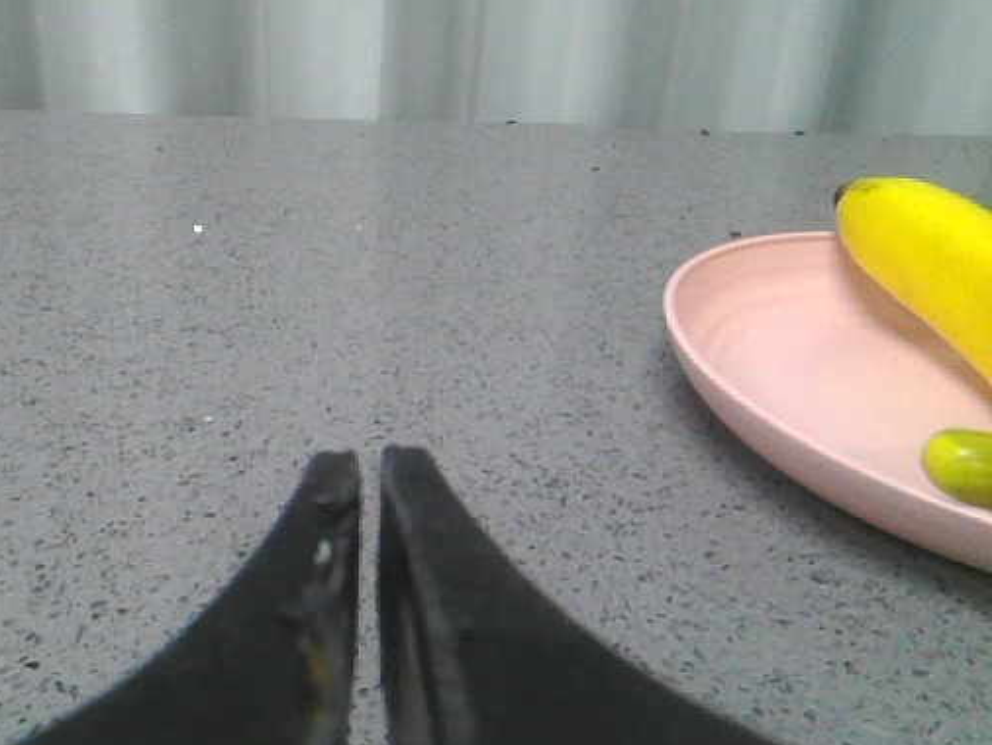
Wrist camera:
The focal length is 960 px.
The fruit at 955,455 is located 17.5 cm from the end effector's fingertips.
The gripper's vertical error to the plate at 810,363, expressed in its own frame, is 7.3 cm down.
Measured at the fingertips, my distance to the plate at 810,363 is 27.6 cm.
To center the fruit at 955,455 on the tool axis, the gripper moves 13.8 cm right and 4.3 cm down.
